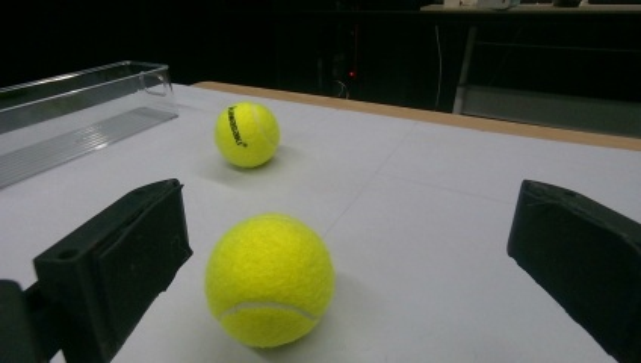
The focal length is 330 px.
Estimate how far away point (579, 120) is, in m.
1.298
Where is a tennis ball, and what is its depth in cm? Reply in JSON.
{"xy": [269, 269], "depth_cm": 14.4}
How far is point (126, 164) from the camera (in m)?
0.365
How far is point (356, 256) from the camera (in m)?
0.230
